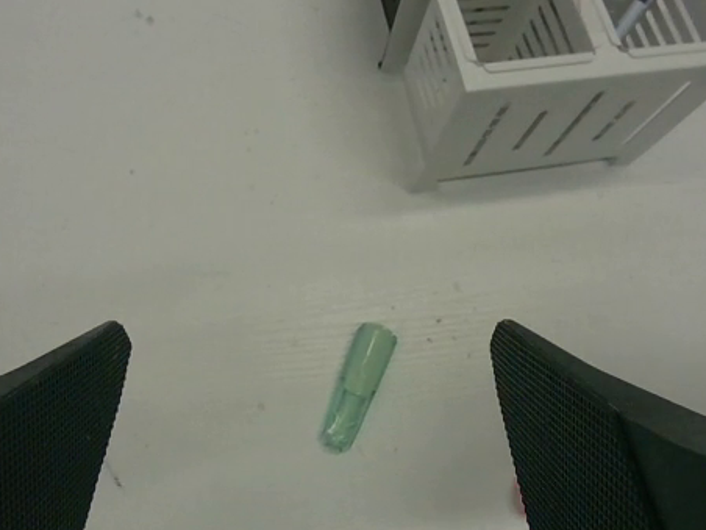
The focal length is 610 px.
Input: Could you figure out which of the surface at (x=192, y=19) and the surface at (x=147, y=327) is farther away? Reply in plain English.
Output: The surface at (x=192, y=19), I'd say.
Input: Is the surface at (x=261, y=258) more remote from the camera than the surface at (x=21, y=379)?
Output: yes
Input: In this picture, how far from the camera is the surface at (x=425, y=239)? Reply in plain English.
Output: Estimated at 44.5 cm.
